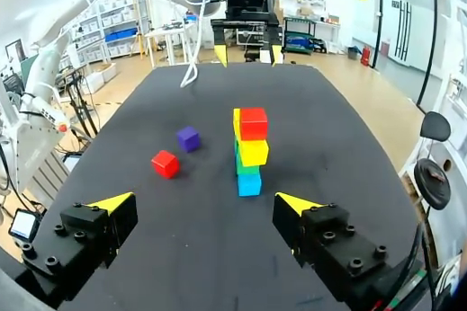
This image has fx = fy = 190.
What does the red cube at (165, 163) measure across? Roughly 4.6 centimeters.
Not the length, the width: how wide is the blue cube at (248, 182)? Just about 3.3 centimeters.
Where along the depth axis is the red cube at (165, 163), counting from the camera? Roughly 29.1 centimeters from the viewpoint.
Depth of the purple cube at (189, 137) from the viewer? It's 33.6 centimeters away.
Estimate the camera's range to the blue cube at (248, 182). That's 25.4 centimeters.
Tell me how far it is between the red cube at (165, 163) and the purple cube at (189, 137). About 6.8 centimeters apart.
